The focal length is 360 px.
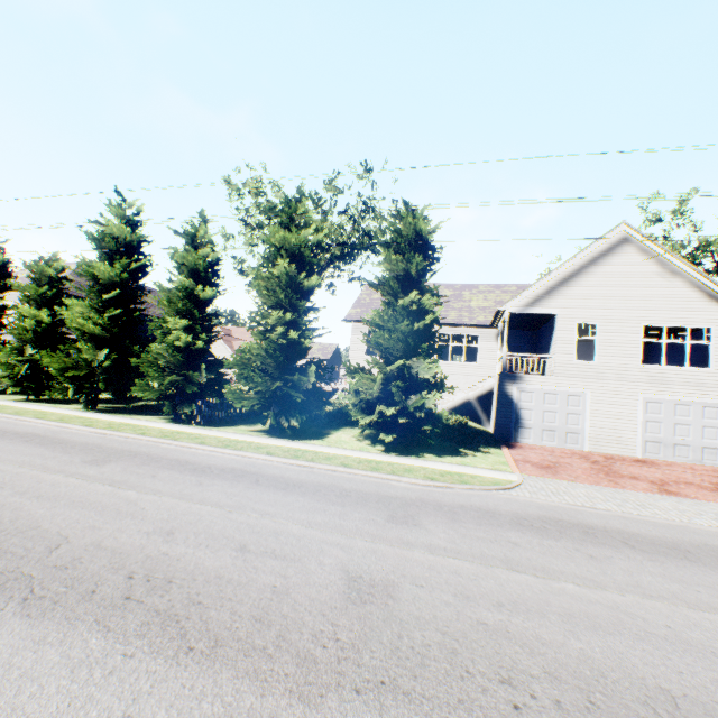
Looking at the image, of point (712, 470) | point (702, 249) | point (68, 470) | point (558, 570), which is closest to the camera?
point (558, 570)

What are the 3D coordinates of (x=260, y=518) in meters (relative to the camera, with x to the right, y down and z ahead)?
(-1.79, 2.92, 6.55)

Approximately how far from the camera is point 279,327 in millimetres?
15195

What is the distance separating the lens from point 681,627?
4.38m

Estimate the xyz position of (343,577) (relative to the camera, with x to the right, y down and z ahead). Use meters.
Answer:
(-0.20, 2.94, 4.83)

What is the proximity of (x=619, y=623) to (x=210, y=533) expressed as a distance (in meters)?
5.73

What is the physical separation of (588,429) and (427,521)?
1413 centimetres

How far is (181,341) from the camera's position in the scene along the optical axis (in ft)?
56.4

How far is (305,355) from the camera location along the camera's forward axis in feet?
55.2

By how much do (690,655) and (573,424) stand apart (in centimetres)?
1549

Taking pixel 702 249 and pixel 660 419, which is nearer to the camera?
pixel 660 419

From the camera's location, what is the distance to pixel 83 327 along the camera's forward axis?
18.9 m

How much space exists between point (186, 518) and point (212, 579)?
2.12m

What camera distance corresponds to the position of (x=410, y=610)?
167 inches

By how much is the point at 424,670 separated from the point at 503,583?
2208 millimetres

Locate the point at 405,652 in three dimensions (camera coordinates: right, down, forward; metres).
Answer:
(0.46, 2.91, 3.56)

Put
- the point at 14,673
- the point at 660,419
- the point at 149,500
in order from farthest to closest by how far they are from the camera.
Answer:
the point at 660,419 → the point at 149,500 → the point at 14,673

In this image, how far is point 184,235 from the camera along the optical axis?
1836cm

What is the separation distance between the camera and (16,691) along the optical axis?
273 cm

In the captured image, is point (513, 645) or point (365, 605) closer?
point (513, 645)

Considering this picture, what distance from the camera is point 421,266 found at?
592 inches

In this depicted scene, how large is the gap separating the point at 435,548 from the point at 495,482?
5494 millimetres

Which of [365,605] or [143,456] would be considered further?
[143,456]
